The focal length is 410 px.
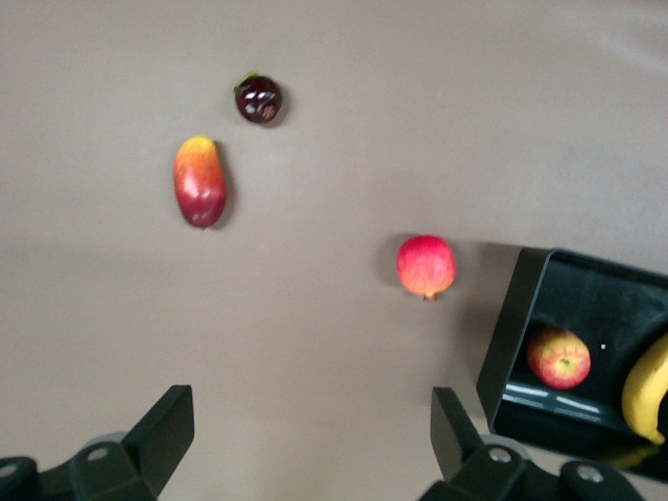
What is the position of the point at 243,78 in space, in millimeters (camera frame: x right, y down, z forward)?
(-128, -241, 550)

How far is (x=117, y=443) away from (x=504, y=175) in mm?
539

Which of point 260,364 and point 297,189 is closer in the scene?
point 297,189

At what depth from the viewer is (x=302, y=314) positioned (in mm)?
592

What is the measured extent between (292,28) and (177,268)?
14.67 inches

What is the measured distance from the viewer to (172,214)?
0.586 metres

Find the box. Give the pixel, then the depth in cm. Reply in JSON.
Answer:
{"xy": [511, 334], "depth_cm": 50.4}

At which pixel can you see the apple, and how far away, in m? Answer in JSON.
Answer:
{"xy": [558, 357], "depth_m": 0.505}

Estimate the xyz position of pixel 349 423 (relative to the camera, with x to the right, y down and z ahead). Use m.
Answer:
(0.018, 0.255, 0.610)

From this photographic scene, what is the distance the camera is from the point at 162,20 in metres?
0.548

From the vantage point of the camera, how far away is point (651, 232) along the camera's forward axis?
53.7 centimetres

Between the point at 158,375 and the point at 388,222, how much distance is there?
423mm

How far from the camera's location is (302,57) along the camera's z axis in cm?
54.1

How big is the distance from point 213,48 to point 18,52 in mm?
282

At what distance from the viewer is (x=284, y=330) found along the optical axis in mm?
597

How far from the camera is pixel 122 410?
2.089 feet

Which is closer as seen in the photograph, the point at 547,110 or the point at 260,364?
the point at 547,110

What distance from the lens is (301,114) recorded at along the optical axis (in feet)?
1.808

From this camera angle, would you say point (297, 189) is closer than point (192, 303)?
Yes
